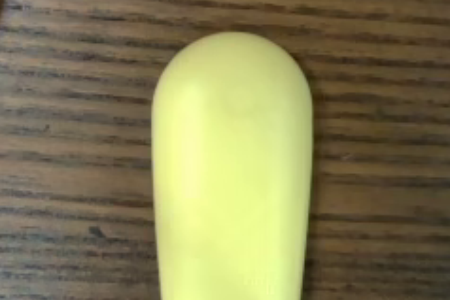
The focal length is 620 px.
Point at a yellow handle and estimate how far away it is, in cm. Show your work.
Pixel: (231, 131)
Endpoints: (161, 274), (301, 274)
Size in the image = 301 - 161 = 140 px
Real size ≈ 2.0 cm
Depth = focal length × real size / size in the image = 620 × 2.0 / 140 = 8.9 cm
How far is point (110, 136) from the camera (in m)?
0.09
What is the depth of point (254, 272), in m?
0.09
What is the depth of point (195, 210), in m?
0.09
